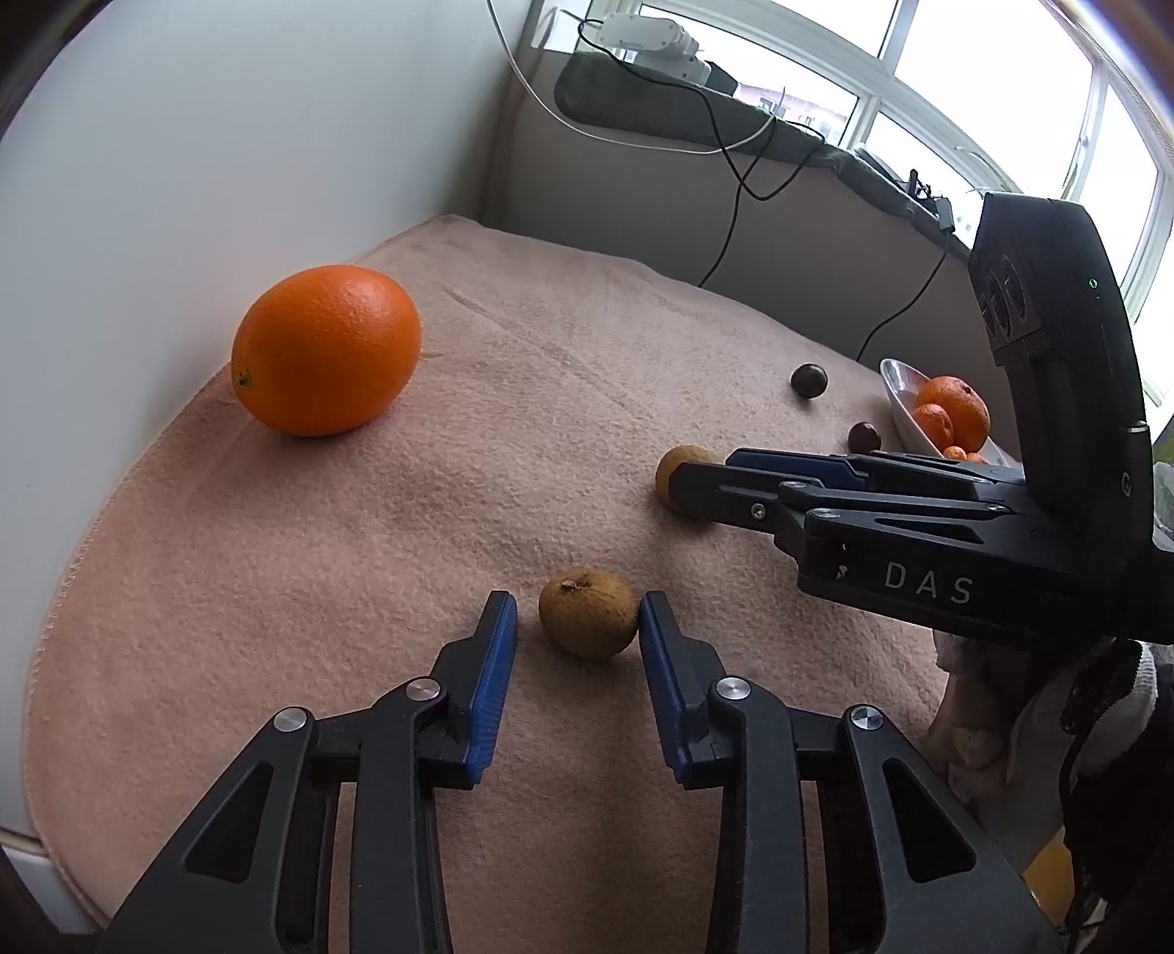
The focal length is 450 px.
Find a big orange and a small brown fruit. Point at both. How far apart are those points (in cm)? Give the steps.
Big orange: at (328, 346), depth ≈ 12.1 cm
Small brown fruit: at (588, 610), depth ≈ 11.2 cm
Difference across the image ≈ 11.1 cm
Depth difference = 12.1 − 11.2 = 0.9 cm
Total distance = √(difference across the image² + depth difference²) = √(11.1² + 0.9²) = 11.1 cm
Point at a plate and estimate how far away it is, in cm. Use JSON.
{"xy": [902, 379], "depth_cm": 31.1}
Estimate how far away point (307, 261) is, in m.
0.18
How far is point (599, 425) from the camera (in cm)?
18.9
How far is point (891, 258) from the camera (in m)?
0.39
